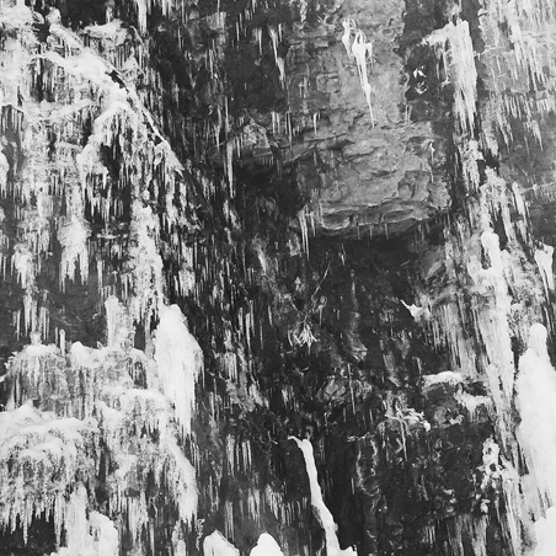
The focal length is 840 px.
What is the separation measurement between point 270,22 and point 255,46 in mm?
504

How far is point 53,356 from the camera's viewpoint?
43.4ft

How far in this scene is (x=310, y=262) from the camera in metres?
16.7

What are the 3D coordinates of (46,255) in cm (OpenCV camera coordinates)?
(-389, -38, 1395)

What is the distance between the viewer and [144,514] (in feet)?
42.3

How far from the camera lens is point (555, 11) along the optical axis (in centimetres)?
1688

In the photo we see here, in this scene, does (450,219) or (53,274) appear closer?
(53,274)

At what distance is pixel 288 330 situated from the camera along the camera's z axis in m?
16.5

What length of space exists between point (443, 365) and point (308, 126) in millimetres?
5142

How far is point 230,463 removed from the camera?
47.1 feet

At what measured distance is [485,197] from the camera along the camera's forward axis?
16.7 m

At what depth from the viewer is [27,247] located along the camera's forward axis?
13.8m

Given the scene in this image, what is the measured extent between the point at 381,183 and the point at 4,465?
843cm

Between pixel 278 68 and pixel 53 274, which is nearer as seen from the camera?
pixel 53 274

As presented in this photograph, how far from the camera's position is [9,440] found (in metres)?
12.5

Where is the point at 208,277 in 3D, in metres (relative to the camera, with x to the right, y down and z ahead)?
(-1.32, 0.00, 16.00)

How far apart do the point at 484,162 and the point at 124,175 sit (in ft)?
22.4

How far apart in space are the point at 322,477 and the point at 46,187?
715 cm

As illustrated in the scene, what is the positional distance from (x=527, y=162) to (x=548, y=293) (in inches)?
99.9

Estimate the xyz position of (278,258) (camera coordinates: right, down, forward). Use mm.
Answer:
(-8, -353, 16851)
